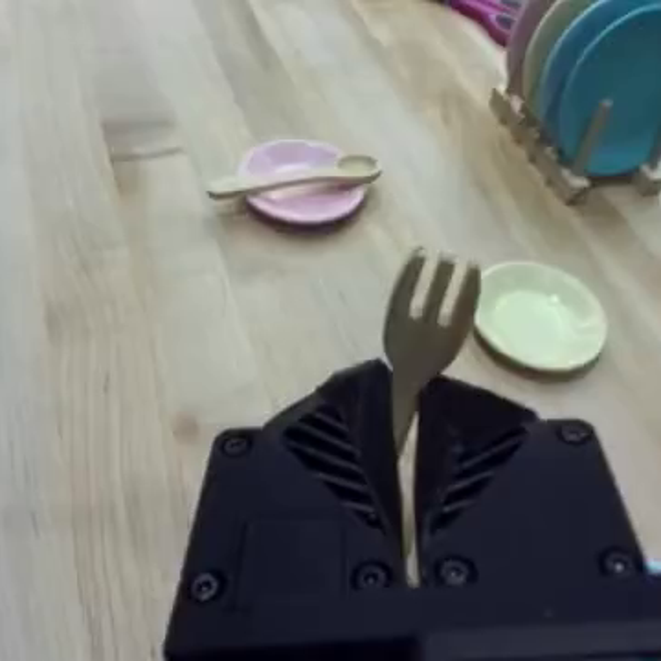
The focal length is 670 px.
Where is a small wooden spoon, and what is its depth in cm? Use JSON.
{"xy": [353, 171], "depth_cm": 42.2}
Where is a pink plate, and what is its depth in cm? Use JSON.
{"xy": [305, 204], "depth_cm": 41.1}
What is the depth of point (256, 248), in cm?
38.8
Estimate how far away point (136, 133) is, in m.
0.436
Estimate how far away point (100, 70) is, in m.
0.472
